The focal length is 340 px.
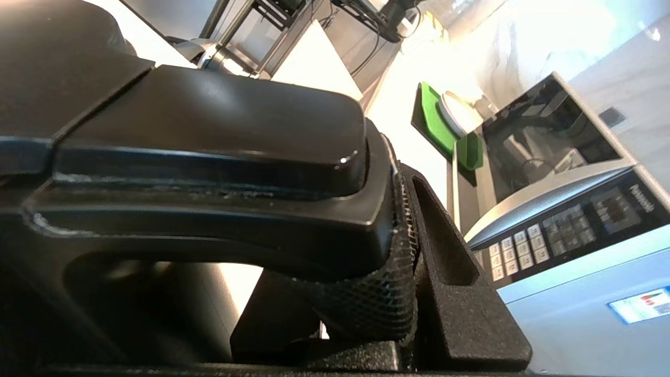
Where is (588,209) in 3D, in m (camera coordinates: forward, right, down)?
(0.399, 0.296, 0.022)

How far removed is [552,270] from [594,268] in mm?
40

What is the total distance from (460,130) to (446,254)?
2.710 ft

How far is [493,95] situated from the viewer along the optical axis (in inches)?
50.33

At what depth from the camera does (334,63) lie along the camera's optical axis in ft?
1.07

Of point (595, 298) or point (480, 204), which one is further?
point (480, 204)

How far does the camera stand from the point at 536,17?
3.618 ft

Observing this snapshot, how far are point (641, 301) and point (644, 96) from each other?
77.9 centimetres

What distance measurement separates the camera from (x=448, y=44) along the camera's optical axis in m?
1.30

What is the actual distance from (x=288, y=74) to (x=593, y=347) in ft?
1.73

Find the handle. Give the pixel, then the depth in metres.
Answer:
[537, 199], 0.450 metres

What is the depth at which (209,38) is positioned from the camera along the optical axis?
1.47 meters

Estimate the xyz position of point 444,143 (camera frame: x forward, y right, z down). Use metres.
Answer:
(0.805, 0.250, -0.112)

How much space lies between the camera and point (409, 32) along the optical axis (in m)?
1.14

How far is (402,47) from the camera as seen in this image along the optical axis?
1060mm

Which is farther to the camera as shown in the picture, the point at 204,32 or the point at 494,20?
the point at 204,32

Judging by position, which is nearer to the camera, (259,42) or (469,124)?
(469,124)

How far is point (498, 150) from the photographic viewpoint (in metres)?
0.63
